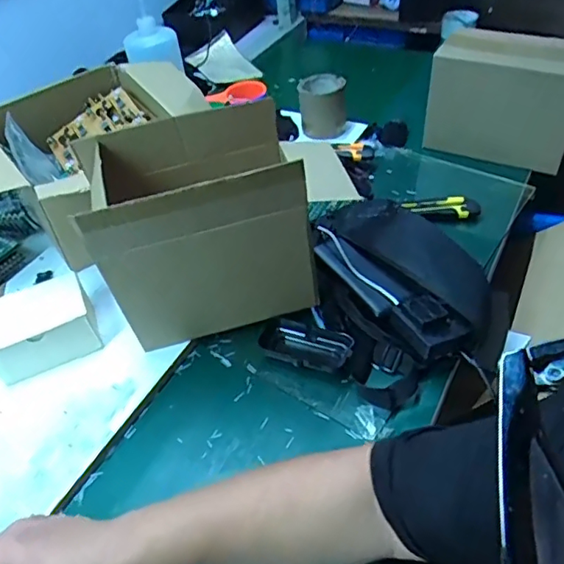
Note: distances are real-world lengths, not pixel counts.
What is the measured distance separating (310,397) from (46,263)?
450mm

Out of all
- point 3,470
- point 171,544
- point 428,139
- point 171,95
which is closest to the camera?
point 171,544

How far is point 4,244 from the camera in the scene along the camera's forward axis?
781mm

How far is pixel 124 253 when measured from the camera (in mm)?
537

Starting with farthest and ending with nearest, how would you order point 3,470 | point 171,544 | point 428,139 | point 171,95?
point 428,139, point 171,95, point 3,470, point 171,544

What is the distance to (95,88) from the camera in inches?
31.58

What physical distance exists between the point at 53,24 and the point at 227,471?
1138mm

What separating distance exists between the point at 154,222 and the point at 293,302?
8.13 inches

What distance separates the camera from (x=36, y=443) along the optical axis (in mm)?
554

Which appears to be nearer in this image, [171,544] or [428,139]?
[171,544]

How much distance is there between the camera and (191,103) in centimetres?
77.7

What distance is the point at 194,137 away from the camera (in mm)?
605

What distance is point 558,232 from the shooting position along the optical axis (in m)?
0.83

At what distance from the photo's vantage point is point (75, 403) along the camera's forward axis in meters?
0.59

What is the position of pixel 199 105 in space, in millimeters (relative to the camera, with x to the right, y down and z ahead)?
(-118, -254, 780)

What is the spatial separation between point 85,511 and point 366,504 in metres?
0.29

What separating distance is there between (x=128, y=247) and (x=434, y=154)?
0.59 metres

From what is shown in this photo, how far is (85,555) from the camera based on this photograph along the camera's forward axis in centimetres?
40.8

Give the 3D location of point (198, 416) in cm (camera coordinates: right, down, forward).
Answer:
(-9.4, 15.1, 60.9)

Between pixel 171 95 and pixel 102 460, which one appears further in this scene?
pixel 171 95

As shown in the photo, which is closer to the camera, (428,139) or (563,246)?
(563,246)

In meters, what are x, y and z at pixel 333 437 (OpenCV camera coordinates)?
(0.055, 0.166, 0.578)

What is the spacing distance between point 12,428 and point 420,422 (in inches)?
16.96
